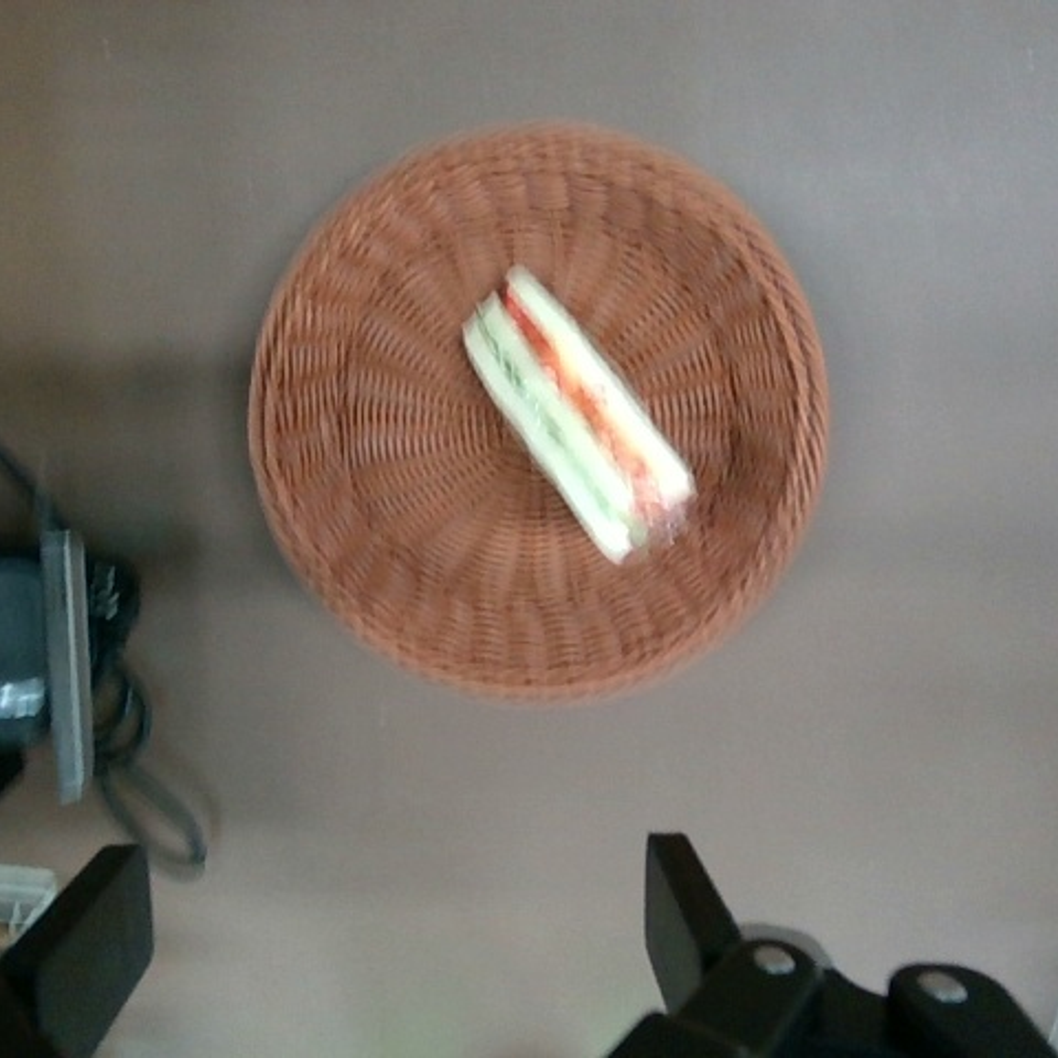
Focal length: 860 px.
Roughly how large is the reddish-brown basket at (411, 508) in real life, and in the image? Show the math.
Real span ≈ 29.1 cm
Edge pixels: (338, 614), (744, 209)
Span in pixels = √((744 − 338)² + (614 − 209)²) = 573 px
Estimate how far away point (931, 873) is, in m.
0.585
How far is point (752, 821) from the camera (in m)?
0.574
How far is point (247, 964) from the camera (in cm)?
62.1
